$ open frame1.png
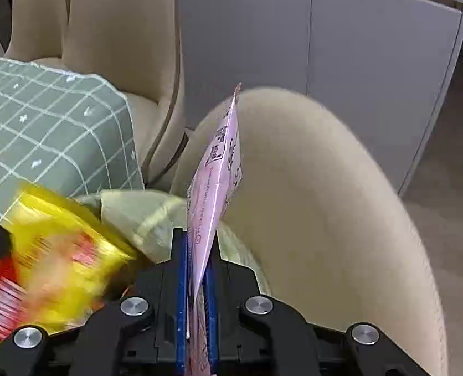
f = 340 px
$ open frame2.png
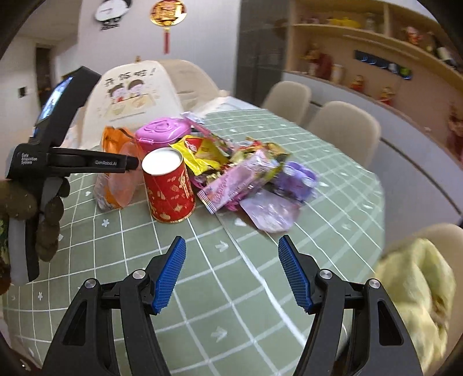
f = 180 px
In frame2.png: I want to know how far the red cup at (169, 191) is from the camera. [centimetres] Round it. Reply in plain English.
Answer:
It's 20 cm away.
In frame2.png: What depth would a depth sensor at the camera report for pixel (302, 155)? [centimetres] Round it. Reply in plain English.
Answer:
Its depth is about 41 cm.
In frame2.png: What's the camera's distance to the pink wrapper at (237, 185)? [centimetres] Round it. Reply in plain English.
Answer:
The depth is 24 cm.
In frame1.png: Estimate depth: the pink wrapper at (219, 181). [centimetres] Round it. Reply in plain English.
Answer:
Roughly 11 cm from the viewpoint.
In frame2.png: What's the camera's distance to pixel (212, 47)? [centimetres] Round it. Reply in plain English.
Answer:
153 cm or so.
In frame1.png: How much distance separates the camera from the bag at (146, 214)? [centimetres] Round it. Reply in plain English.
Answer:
Around 26 cm.
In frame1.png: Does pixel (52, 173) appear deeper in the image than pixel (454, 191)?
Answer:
nope
